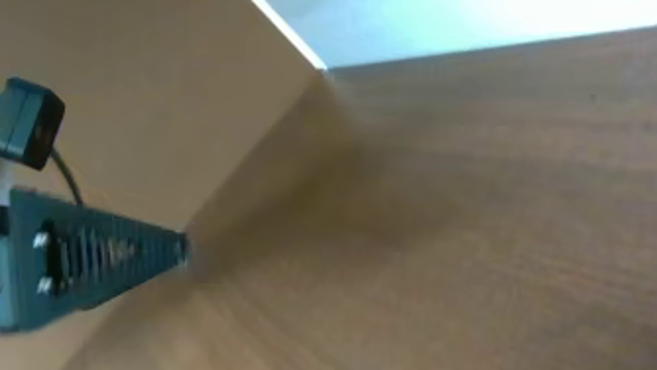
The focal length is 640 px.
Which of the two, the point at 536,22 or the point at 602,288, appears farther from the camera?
the point at 536,22

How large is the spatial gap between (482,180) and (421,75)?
0.914 ft

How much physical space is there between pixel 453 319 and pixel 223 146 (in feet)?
2.174

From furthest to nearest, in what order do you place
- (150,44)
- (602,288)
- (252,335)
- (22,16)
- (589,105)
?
(150,44)
(22,16)
(252,335)
(589,105)
(602,288)

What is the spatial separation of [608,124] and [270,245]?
399mm

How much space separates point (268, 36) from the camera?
3.621 feet

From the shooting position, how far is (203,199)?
1073mm

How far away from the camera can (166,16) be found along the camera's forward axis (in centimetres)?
102.2

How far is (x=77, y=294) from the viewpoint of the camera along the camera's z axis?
28.0 cm

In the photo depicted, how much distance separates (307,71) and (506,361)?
0.782m

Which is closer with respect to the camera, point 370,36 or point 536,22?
point 536,22

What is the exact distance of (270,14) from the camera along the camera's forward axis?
109.9 centimetres

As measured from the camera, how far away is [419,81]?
0.839m

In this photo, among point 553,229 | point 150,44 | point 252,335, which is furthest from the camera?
point 150,44

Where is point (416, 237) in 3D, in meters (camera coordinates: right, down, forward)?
(0.076, 0.048, 0.608)

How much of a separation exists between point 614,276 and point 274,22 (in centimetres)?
79.7

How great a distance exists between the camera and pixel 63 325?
100.5 cm

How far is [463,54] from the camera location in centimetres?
81.2

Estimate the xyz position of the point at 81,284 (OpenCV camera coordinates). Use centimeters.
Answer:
(-11.5, 4.6, 28.1)

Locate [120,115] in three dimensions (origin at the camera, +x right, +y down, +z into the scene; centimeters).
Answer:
(-33.5, -11.4, 100.1)

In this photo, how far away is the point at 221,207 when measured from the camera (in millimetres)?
1018

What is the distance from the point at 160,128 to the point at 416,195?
0.528 m

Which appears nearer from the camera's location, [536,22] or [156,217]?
[536,22]
